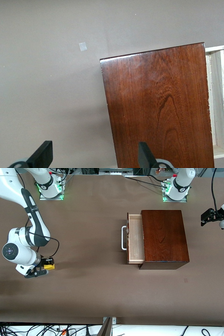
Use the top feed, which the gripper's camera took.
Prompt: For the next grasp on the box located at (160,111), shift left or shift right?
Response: Right.

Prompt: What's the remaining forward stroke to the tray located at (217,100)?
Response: Approx. 0.271 meters.

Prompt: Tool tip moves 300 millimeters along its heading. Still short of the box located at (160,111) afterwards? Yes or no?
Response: No.

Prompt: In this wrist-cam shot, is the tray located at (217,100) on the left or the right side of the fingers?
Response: Right.

